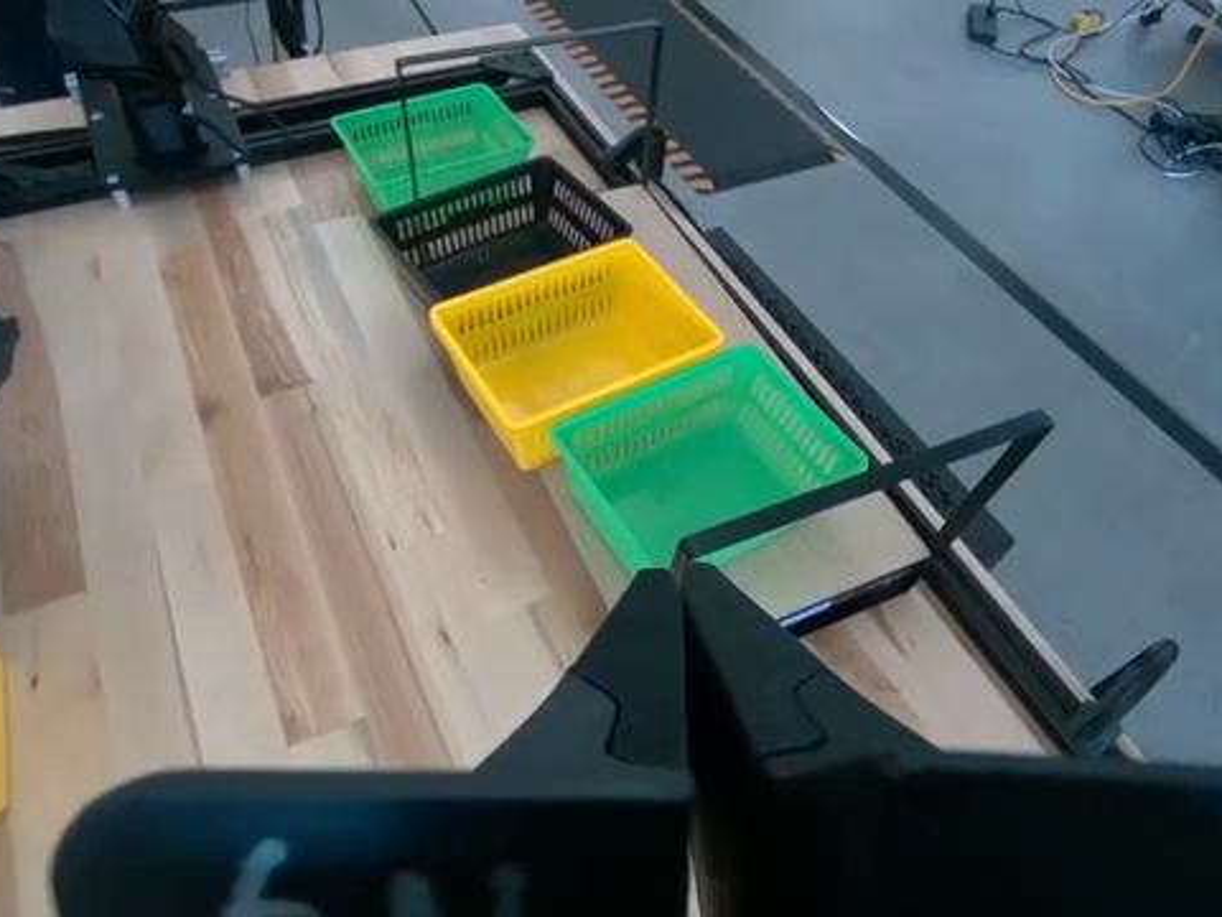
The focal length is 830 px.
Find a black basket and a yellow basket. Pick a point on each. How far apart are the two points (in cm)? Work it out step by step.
Black basket: at (525, 217), depth ≈ 71.0 cm
Yellow basket: at (563, 334), depth ≈ 58.7 cm
Gap across the image ≈ 12.5 cm
Depth gap = 71.0 - 58.7 = 12.3 cm
Distance = √(gap across the image² + depth gap²) = √(12.5² + 12.3²) = 17.5 cm
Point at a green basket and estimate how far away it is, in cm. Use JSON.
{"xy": [716, 441], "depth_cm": 55.3}
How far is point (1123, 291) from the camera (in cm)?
209.6
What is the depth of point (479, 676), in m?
0.489
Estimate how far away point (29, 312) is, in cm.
64.7
